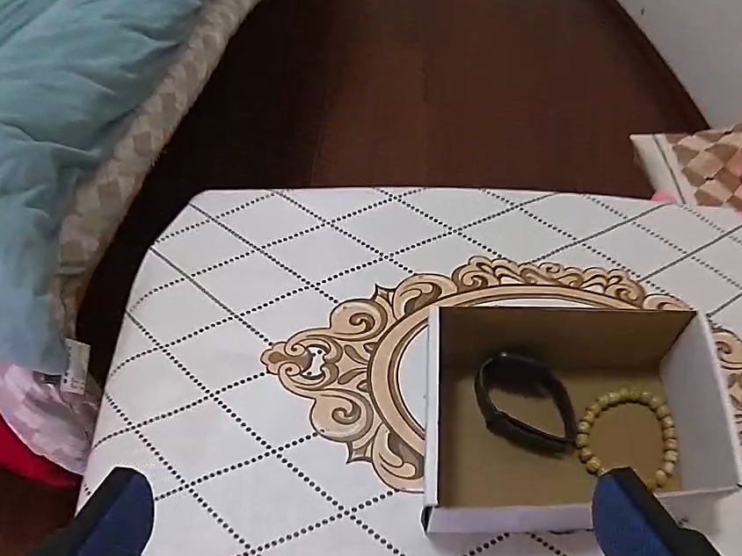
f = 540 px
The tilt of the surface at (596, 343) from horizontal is 86°.
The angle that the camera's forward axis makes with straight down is 39°.
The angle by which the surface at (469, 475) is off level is 2°.
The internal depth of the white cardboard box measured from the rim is 68 mm.
